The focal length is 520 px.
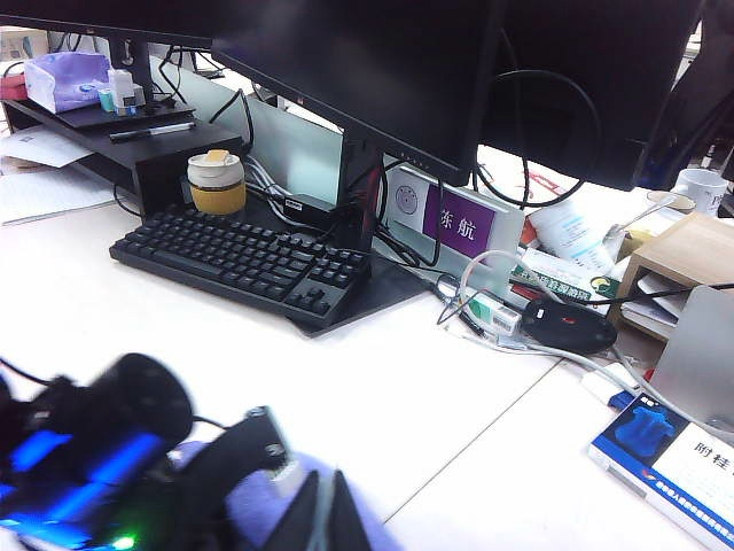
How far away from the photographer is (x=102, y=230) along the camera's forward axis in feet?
2.798

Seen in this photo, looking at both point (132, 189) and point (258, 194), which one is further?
point (258, 194)

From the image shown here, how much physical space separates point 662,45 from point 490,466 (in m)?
0.466

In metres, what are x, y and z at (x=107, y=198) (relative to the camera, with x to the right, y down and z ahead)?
(-0.474, -0.135, 0.934)

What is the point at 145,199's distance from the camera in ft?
2.687

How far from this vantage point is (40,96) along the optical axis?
3.005ft

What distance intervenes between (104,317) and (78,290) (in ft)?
0.261

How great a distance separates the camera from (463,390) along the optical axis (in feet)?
1.987

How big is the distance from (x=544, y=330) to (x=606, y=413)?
121 millimetres

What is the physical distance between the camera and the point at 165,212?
816mm

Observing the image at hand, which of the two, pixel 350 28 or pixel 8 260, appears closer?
pixel 350 28

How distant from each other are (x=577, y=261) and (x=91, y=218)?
2.551 ft

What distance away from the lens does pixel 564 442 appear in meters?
0.551

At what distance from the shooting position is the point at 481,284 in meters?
0.719

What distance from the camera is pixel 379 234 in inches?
30.55

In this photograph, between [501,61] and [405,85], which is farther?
[501,61]

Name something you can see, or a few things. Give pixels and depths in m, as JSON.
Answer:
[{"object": "black keyboard", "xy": [247, 262], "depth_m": 0.722}, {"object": "yellow cup", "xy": [216, 185], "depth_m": 0.800}]

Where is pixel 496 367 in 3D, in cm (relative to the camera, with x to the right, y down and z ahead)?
(15.1, 11.6, 64.3)
